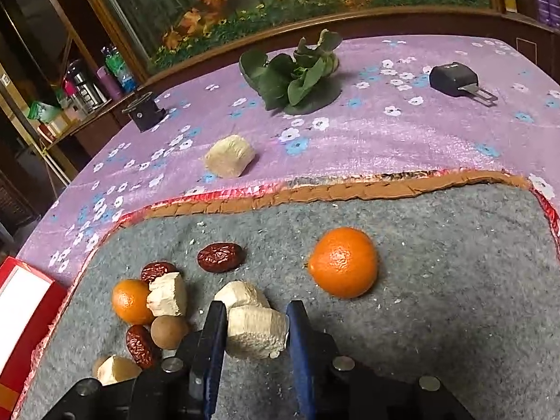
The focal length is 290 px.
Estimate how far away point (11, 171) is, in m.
2.682
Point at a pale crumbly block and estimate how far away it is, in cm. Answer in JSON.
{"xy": [256, 333], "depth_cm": 10.5}
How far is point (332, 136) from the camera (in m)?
0.244
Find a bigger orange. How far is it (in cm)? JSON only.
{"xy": [343, 262], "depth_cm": 12.5}
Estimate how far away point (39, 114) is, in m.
1.454
